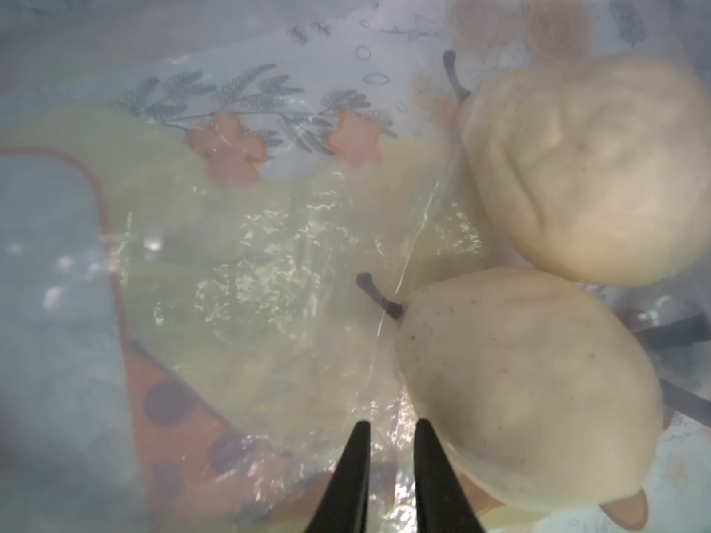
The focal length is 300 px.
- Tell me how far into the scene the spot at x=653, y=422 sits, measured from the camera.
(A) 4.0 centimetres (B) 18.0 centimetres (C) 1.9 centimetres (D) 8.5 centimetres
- D
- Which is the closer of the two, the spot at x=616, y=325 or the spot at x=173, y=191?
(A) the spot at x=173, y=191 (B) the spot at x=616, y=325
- B
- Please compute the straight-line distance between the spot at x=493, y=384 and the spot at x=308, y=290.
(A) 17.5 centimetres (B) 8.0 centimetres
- B
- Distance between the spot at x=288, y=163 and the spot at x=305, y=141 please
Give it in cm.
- 1.1 centimetres
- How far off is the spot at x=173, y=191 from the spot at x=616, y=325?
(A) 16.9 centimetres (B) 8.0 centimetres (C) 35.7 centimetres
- A
